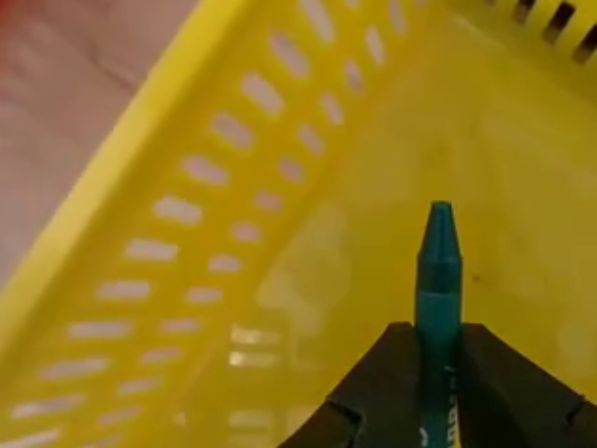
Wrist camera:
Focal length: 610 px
Which one's further back, the surface at x=99, y=197 or the surface at x=361, y=237? Format: JSON -> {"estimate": "surface at x=361, y=237"}
For this image, determine the depth of the green crayon seen at x=437, y=303. (in cm) A rough figure will do. Format: JSON -> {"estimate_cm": 10}
What is the distance between the camera and the surface at x=386, y=197 in cm? A rough figure will do. Format: JSON -> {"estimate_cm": 13}
